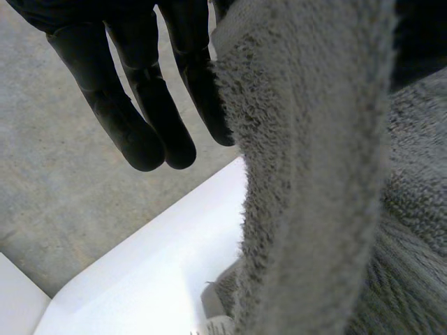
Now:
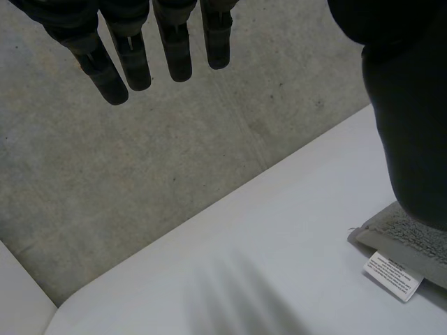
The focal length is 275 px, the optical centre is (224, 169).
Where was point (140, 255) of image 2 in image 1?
[139, 233]
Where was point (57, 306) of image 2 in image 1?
[51, 297]
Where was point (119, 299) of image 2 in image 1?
[119, 283]
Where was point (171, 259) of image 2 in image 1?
[176, 233]
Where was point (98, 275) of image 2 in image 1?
[95, 259]
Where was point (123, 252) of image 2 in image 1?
[121, 232]
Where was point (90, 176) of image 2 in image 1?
[74, 148]
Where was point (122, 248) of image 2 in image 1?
[119, 228]
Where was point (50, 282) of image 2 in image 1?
[40, 271]
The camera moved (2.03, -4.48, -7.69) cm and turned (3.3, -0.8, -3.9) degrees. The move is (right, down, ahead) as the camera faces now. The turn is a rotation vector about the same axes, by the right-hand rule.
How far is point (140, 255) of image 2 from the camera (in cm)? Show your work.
Same point in image 1: (139, 233)
Lens distortion: small
With the camera's turn undone = (139, 233) rotated by (-3.3, 0.8, 3.9) degrees = (137, 244)
Disparity in y = 244 - 255 = -11 px
Pixels from centre = 244 - 169 = 75 px
Depth = (focal length * move down - pixels from centre * move ahead) / disparity = (275 * (-4.48) - 75 * (-7.69)) / (-11) = (-1232 - (-576.75)) / (-11) = -655.25 / (-11) = 59.6 cm
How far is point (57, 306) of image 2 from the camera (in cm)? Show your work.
Same point in image 1: (51, 297)
Lens distortion: small
With the camera's turn undone = (51, 297) rotated by (-3.3, 0.8, 3.9) degrees = (43, 303)
Disparity in x = 43 - 57 = -14 px
Pixels from centre = 43 - 224 = -181 px
Depth = (focal length * move right - pixels from centre * move ahead) / disparity = (275 * 2.03 - (-181) * (-7.69)) / (-14) = (558.25 - 1391.89) / (-14) = -833.64 / (-14) = 59.5 cm
